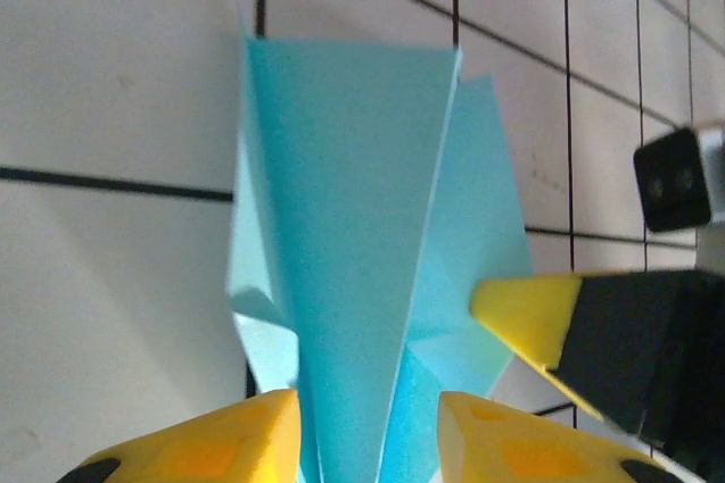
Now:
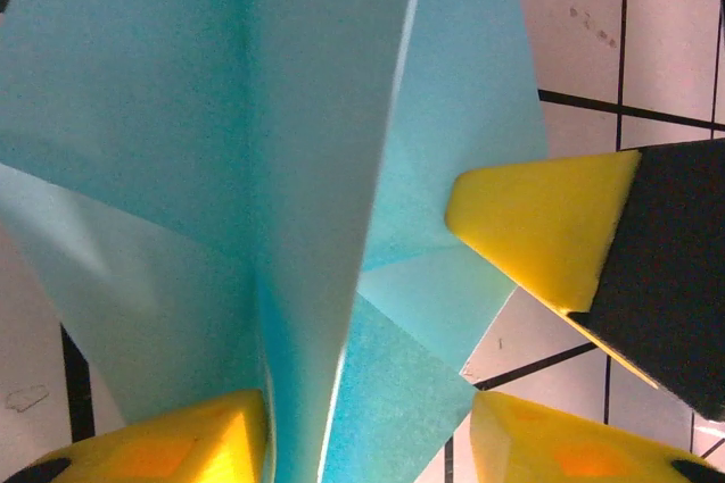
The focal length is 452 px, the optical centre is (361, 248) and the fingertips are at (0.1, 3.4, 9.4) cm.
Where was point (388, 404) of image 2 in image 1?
[425, 424]
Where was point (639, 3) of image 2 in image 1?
[580, 164]
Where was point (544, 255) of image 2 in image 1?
[529, 333]
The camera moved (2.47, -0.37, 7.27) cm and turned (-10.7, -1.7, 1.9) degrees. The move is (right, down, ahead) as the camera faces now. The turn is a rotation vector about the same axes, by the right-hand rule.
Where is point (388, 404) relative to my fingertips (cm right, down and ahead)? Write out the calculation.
Match in image 1: (425, 424)
Lens distortion: small
Without the rotation = (425, 424) rotated by (10.7, 1.7, -1.9) degrees = (439, 331)
Disparity in y = 331 - 404 = -73 px
Pixels from centre = 331 - 248 = 83 px
Depth = (focal length * move down - pixels from centre * move ahead) / disparity = (452 * (-0.37) - 83 * 7.27) / (-73) = (-167.24 - 603.41) / (-73) = -770.65 / (-73) = 10.6 cm
Right of the camera = (x - centre x) * depth / focal length = (388 - 361) * 10.6 / 452 = 0.6 cm
Down from the camera = (y - centre y) * depth / focal length = (404 - 248) * 10.6 / 452 = 3.7 cm
Offset = (right, down, depth) - fingertips = (0.6, 3.7, 10.6) - (0.1, 3.4, 9.4) = (0.5, 0.3, 1.2) cm
Between the fingers? maybe
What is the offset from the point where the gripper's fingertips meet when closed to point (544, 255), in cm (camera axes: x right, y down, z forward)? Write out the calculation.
Match in image 1: (529, 333)
Lens distortion: too large to triangulate
Estimated depth ≈ 9.3 cm
Right of the camera = (x - centre x) * depth / focal length = (544 - 361) * 9.3 / 452 = 3.8 cm
Down from the camera = (y - centre y) * depth / focal length = (255 - 248) * 9.3 / 452 = 0.1 cm
Offset = (right, down, depth) - fingertips = (3.8, 0.1, 9.3) - (0.1, 3.4, 9.4) = (3.7, -3.3, -0.1) cm
Between the fingers? no
